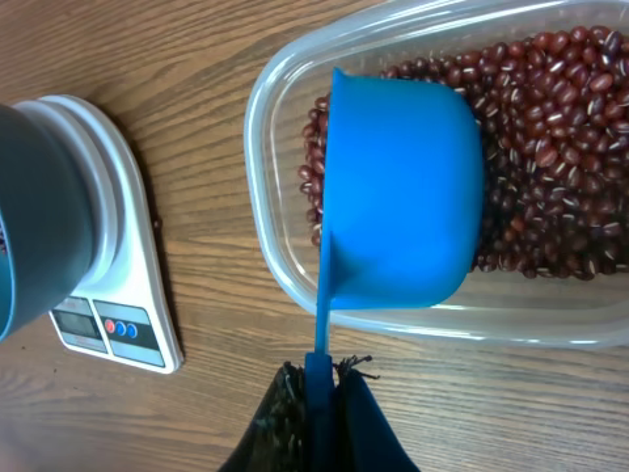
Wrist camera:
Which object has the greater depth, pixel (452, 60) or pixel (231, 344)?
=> pixel (231, 344)
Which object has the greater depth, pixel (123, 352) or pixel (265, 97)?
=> pixel (123, 352)
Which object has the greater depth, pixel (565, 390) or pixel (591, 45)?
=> pixel (565, 390)
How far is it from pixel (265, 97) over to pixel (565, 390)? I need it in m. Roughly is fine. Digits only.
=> 0.20
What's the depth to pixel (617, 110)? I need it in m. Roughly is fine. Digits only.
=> 0.13
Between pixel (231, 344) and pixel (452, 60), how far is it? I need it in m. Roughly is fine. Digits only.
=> 0.24
